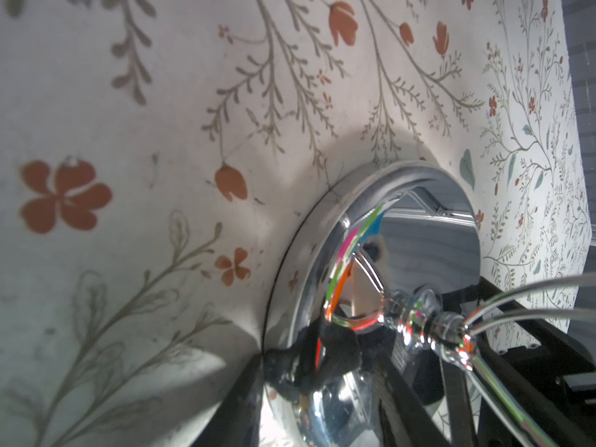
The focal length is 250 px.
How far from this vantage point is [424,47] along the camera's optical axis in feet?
0.417

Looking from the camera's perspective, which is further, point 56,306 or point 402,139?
point 402,139

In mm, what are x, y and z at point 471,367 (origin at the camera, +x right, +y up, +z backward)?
(77, -59, -104)

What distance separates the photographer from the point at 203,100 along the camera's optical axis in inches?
3.03

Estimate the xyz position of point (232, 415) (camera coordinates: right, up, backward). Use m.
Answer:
(-0.017, -0.047, -0.067)

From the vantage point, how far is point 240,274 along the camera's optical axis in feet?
0.295

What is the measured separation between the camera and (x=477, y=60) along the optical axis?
0.158 m

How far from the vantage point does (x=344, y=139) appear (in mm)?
107

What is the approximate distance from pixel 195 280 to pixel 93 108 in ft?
0.162

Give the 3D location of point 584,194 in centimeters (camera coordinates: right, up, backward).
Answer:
(53.2, 5.0, -42.1)

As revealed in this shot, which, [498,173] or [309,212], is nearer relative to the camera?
[309,212]

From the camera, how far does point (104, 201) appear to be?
0.068 metres

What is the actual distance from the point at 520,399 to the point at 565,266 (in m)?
0.497

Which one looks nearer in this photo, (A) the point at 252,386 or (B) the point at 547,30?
(A) the point at 252,386

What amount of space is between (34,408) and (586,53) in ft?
1.791

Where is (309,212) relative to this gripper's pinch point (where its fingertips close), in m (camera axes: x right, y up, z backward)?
(-0.002, 0.055, -0.008)

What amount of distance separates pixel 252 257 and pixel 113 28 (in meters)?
0.068

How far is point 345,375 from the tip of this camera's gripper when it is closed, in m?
0.013

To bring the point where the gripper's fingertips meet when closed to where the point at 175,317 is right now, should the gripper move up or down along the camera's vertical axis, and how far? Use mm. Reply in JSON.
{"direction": "up", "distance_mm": 24}

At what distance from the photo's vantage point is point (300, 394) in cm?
8.8

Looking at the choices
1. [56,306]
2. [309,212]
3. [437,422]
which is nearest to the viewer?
[56,306]

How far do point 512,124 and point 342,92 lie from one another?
0.197m

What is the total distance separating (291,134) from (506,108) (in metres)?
0.208

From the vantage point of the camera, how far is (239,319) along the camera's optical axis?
0.092 m

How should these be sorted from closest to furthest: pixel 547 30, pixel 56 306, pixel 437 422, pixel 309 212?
pixel 56 306 → pixel 309 212 → pixel 437 422 → pixel 547 30

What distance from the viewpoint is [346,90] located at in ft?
0.341

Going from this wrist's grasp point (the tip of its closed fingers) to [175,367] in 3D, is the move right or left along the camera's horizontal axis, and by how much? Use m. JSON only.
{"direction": "left", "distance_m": 0.046}
